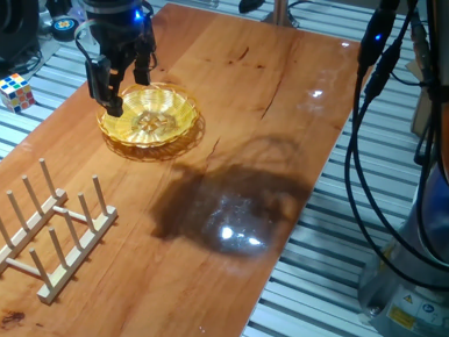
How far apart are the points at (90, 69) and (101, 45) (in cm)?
3.6
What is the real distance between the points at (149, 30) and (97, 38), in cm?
10.3
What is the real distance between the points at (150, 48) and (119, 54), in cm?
9.0
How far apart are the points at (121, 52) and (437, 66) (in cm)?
42.5
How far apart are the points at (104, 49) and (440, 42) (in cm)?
43.1
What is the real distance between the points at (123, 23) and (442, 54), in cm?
39.9
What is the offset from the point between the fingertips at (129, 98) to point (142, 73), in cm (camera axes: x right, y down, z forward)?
1.9, -4.1, 1.0
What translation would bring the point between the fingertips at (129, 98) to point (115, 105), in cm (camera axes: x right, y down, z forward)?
-1.4, 2.0, -4.8
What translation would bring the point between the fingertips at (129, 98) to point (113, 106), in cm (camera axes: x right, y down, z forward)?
-1.8, 2.2, -4.9
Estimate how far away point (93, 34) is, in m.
0.728
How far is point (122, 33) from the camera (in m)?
0.711
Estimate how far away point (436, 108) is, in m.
0.514
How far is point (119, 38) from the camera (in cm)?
71.6
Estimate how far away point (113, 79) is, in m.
0.761
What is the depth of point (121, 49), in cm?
74.9
